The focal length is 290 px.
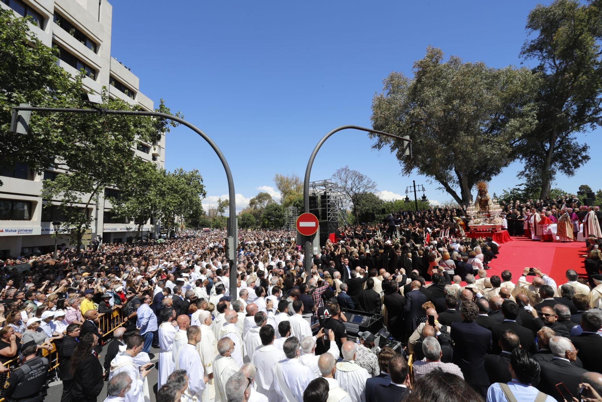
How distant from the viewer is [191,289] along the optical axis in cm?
872

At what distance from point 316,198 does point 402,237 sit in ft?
21.5

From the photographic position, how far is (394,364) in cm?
292

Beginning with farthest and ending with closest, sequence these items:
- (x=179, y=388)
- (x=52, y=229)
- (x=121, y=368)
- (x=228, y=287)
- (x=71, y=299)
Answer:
(x=52, y=229) > (x=228, y=287) > (x=71, y=299) > (x=121, y=368) > (x=179, y=388)

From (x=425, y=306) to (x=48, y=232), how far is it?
3558cm

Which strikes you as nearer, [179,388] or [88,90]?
[179,388]

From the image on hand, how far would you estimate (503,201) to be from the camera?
3212 cm

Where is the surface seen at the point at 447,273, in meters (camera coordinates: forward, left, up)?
(7.94, -3.94, -1.94)

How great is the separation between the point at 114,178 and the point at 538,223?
83.4 feet

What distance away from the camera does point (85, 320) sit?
605cm

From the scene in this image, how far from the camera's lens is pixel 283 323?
14.6ft

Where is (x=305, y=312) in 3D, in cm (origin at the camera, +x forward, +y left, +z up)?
(657, -10, -249)

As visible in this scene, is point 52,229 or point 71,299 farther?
point 52,229

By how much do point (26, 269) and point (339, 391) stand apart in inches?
797

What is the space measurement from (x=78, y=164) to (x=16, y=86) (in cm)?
484

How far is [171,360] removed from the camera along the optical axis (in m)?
4.84

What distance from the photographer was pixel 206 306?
6.25m

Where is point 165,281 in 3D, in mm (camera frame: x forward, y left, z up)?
(9258, 4248, -2533)

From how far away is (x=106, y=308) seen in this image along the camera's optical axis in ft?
27.5

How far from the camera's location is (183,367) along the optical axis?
4250mm

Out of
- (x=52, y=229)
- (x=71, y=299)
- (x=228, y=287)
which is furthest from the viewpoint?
(x=52, y=229)

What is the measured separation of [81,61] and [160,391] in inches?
1600
